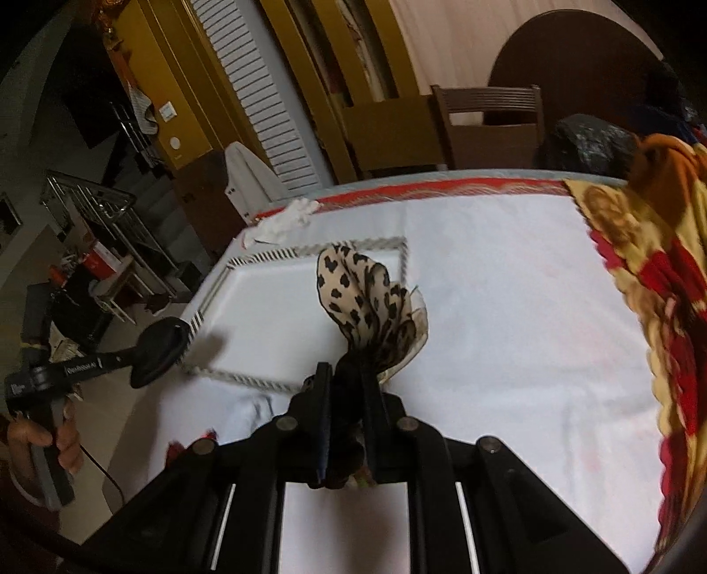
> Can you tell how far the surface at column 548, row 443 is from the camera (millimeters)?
170 mm
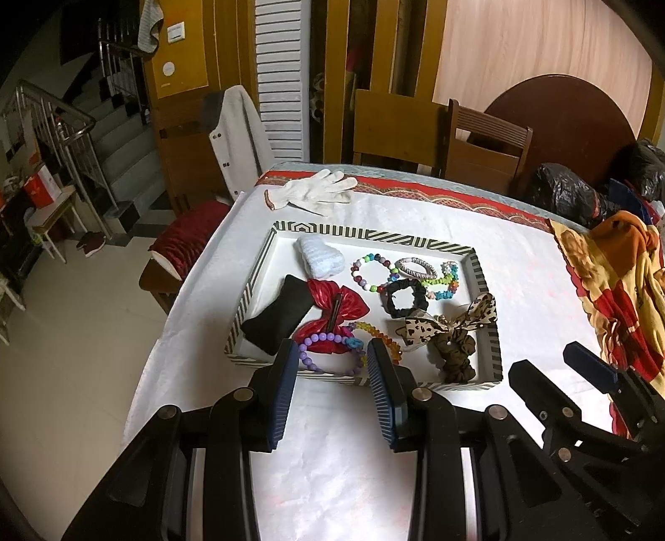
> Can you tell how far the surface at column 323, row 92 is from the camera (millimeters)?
867 mm
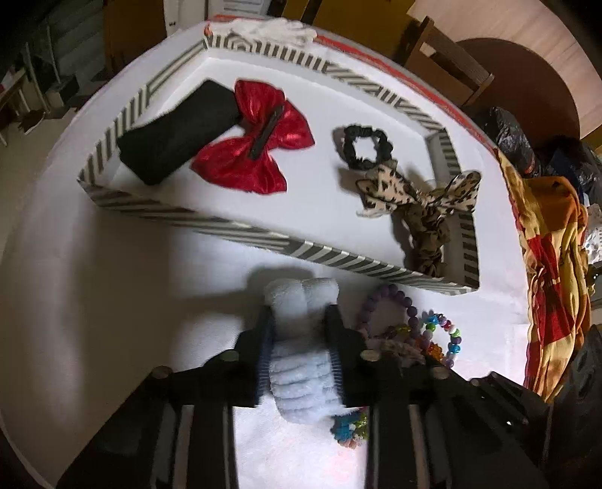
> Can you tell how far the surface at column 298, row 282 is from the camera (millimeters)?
127 mm
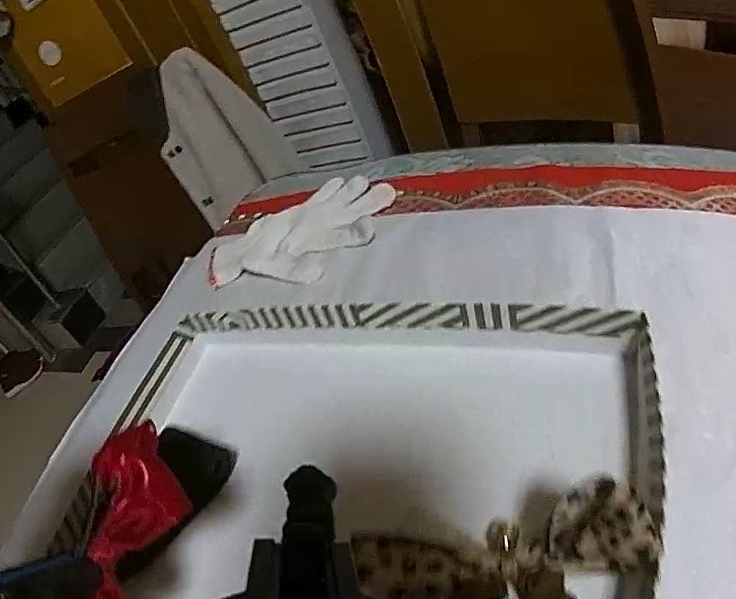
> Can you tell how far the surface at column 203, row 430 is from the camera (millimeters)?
344 mm
